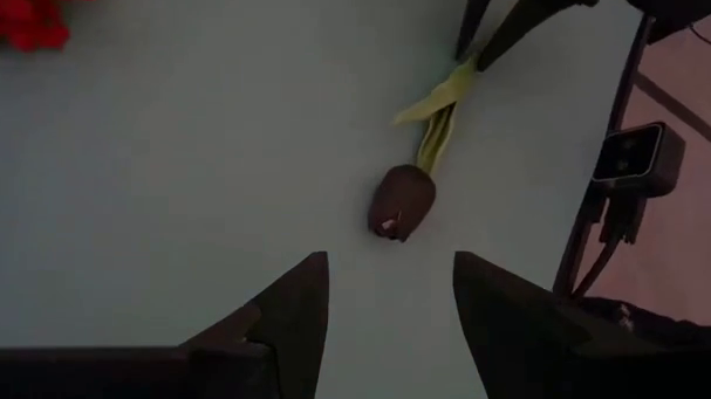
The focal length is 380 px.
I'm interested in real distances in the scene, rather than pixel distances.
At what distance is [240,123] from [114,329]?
0.434 feet

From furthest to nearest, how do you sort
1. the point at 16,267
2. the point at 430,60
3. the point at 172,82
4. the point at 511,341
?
the point at 430,60, the point at 172,82, the point at 16,267, the point at 511,341

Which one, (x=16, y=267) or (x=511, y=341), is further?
(x=16, y=267)

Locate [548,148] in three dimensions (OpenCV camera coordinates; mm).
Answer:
(154, -41, 300)

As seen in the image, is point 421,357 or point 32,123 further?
point 421,357

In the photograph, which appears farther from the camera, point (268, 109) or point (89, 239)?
point (268, 109)

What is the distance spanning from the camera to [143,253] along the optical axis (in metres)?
0.206

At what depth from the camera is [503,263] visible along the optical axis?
0.272 m

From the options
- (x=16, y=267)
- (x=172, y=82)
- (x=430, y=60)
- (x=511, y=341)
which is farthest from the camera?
(x=430, y=60)

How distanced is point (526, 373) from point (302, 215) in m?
0.181

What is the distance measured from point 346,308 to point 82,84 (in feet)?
0.645

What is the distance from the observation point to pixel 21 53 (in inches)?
7.99

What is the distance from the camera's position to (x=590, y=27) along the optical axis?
1.093ft

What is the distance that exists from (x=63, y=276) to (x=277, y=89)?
156 millimetres

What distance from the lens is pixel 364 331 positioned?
235 millimetres

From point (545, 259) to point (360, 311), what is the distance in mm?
150

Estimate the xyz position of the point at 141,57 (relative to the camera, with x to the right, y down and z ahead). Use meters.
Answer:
(-0.124, -0.082, 0.220)

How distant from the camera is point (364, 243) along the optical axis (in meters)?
0.244

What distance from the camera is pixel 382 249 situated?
0.247 meters

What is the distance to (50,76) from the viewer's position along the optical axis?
0.205 meters

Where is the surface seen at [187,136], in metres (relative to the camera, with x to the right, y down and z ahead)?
(-0.098, -0.037, 0.222)

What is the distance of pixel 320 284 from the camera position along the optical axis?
8.9 centimetres

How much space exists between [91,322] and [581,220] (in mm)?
333
